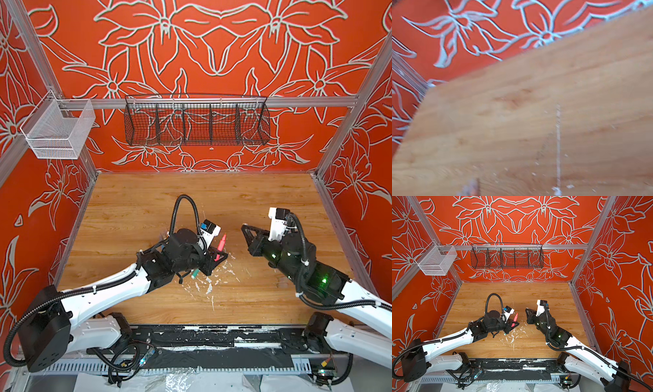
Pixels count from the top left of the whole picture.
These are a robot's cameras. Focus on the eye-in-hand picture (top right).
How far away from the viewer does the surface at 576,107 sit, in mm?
451 mm

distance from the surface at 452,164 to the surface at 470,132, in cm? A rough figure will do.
8 cm

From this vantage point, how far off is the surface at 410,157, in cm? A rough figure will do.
66 cm

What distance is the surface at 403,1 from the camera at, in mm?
679 mm

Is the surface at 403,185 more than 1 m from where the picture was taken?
No

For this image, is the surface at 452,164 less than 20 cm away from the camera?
No

